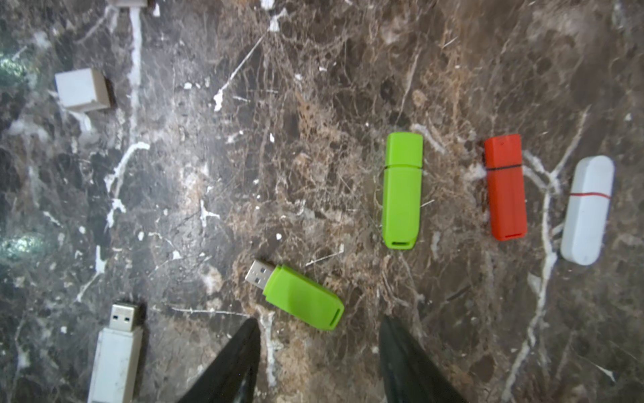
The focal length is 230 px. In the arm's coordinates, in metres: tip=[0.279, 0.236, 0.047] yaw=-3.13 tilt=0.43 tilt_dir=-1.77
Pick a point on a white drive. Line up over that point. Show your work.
White drive: at (587, 209)
Spot straight below the gripper: (317, 297)
Gap right in the picture ≈ 0.156 m
Gap up in the picture ≈ 0.045 m
Picture right, in the arm's axes = (cos(yaw), sin(yaw)) = (cos(-3.13), sin(-3.13)) = (-1.000, -0.012)
Picture up, in the arm's axes = (-sin(yaw), cos(yaw)) = (0.012, -1.000)
Move = gap right · picture right + gap up · picture up = 0.156 · (-1.000, -0.012) + 0.045 · (0.012, -1.000) = (-0.155, -0.047) m
Goal = tip + move = (0.279, 0.236) + (-0.155, -0.047) = (0.124, 0.189) m
Length of the move = √((-0.155)² + (-0.047)²) = 0.162 m
Lined up already (within 0.02 m)? 0.162 ≥ 0.02, so no
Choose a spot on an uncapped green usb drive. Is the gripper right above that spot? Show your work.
Uncapped green usb drive: at (299, 296)
Spot straight below the gripper: (317, 297)
Gap right in the picture ≈ -0.010 m
Gap up in the picture ≈ 0.001 m
Picture right, in the arm's axes = (cos(yaw), sin(yaw)) = (cos(-3.13), sin(-3.13)) = (-1.000, -0.012)
Picture up, in the arm's axes = (-sin(yaw), cos(yaw)) = (0.012, -1.000)
Move = gap right · picture right + gap up · picture up = -0.010 · (-1.000, -0.012) + 0.001 · (0.012, -1.000) = (0.010, -0.001) m
Goal = tip + move = (0.279, 0.236) + (0.010, -0.001) = (0.289, 0.235) m
Length of the move = √(0.010² + (-0.001)²) = 0.010 m
Lined up (within 0.02 m)? 0.010 < 0.02, so yes
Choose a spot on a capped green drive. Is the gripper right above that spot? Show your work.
Capped green drive: at (401, 195)
Spot straight below the gripper: (317, 297)
Gap right in the picture ≈ 0.045 m
Gap up in the picture ≈ 0.052 m
Picture right, in the arm's axes = (cos(yaw), sin(yaw)) = (cos(-3.13), sin(-3.13)) = (-1.000, -0.012)
Picture up, in the arm's axes = (-sin(yaw), cos(yaw)) = (0.012, -1.000)
Move = gap right · picture right + gap up · picture up = 0.045 · (-1.000, -0.012) + 0.052 · (0.012, -1.000) = (-0.044, -0.053) m
Goal = tip + move = (0.279, 0.236) + (-0.044, -0.053) = (0.235, 0.183) m
Length of the move = √((-0.044)² + (-0.053)²) = 0.069 m
Lined up (within 0.02 m)? 0.069 ≥ 0.02, so no
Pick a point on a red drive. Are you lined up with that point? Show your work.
Red drive: at (505, 188)
Spot straight below the gripper: (317, 297)
Gap right in the picture ≈ 0.105 m
Gap up in the picture ≈ 0.057 m
Picture right, in the arm's axes = (cos(yaw), sin(yaw)) = (cos(-3.13), sin(-3.13)) = (-1.000, -0.012)
Picture up, in the arm's axes = (-sin(yaw), cos(yaw)) = (0.012, -1.000)
Move = gap right · picture right + gap up · picture up = 0.105 · (-1.000, -0.012) + 0.057 · (0.012, -1.000) = (-0.104, -0.058) m
Goal = tip + move = (0.279, 0.236) + (-0.104, -0.058) = (0.175, 0.178) m
Length of the move = √((-0.104)² + (-0.058)²) = 0.119 m
Lined up (within 0.02 m)? 0.119 ≥ 0.02, so no
